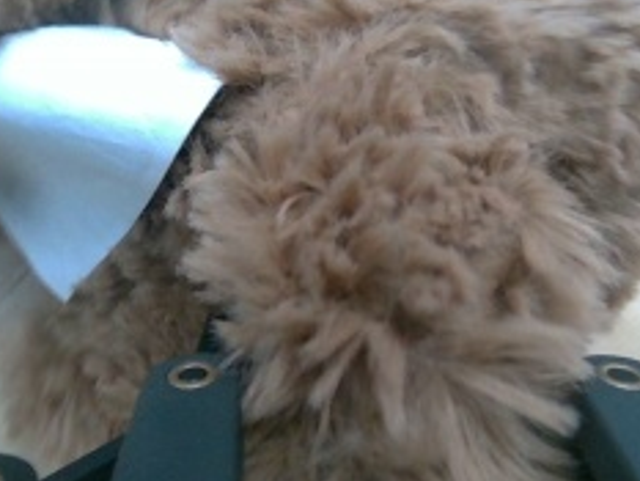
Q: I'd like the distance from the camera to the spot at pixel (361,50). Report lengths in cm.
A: Approx. 8.1 cm.
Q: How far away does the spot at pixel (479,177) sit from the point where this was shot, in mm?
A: Approx. 75 mm.
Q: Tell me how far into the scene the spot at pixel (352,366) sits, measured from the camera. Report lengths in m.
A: Approx. 0.070 m.
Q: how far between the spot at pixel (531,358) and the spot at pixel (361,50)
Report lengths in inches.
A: Approx. 1.8 in.
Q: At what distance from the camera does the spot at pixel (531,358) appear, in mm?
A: Approx. 70 mm.
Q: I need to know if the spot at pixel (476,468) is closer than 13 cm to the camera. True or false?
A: True.
